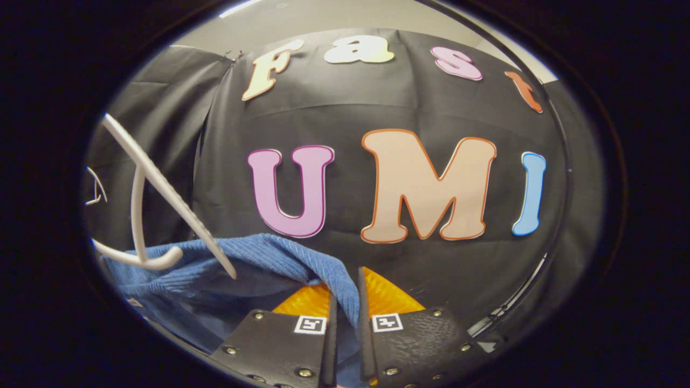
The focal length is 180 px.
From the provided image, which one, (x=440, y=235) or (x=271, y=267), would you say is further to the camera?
(x=440, y=235)

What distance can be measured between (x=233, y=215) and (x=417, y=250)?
0.567 metres

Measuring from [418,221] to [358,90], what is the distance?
16.32 inches

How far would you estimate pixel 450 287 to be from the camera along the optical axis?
37.0 centimetres

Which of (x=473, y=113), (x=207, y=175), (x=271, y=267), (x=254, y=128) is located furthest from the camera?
(x=207, y=175)

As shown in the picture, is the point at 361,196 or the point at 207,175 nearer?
the point at 361,196

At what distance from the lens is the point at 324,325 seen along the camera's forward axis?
0.195 feet

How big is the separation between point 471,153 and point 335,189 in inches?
13.92

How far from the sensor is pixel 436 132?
34.6cm

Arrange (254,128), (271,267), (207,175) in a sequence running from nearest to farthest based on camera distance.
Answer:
(271,267), (254,128), (207,175)

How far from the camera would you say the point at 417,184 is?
0.357 metres

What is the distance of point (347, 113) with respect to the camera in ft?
1.262

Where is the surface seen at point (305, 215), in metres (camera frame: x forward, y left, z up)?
(0.422, 0.103, -0.048)

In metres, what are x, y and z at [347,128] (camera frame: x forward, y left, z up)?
(0.386, -0.003, 0.192)

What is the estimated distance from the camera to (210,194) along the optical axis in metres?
0.499

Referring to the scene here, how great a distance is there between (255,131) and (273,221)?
1.057ft

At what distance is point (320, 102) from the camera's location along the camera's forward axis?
40.1 cm

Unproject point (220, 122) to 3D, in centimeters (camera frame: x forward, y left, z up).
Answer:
(49.2, 50.8, 35.1)

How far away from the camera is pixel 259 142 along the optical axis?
44.6 centimetres

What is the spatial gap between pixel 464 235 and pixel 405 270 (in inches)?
7.40

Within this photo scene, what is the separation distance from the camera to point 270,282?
4.54 inches

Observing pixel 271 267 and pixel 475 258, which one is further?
pixel 475 258

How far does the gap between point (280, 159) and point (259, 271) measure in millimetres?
385
